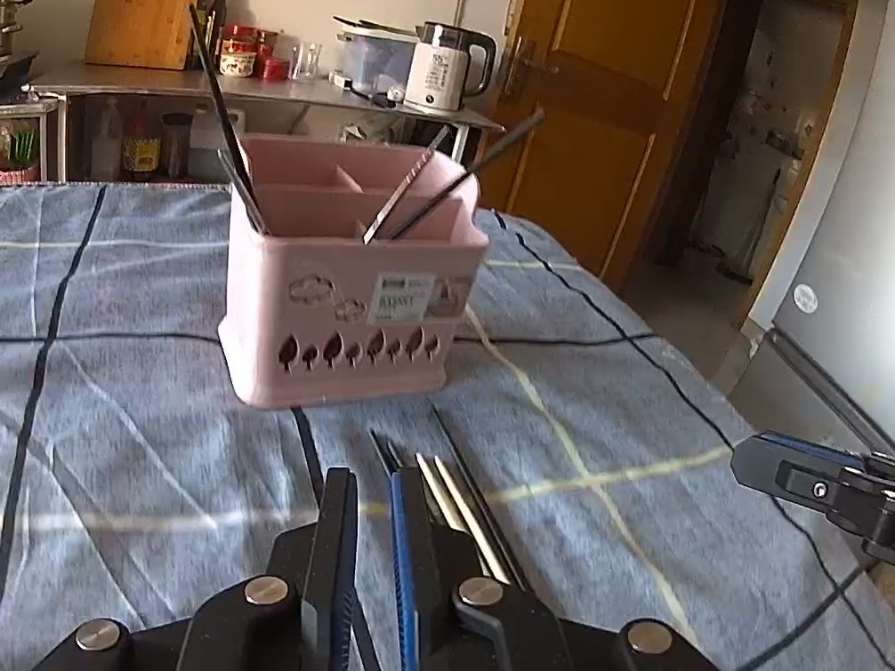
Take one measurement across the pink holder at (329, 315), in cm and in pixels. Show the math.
True size ~ 17.5 cm
Opposite edges: (345, 400), (365, 144)
Size in pixels = sqrt((365 - 345)**2 + (400 - 144)**2) = 257 px
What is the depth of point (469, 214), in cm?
35.2
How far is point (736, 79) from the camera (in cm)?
253.1
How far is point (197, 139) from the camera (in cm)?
146.4
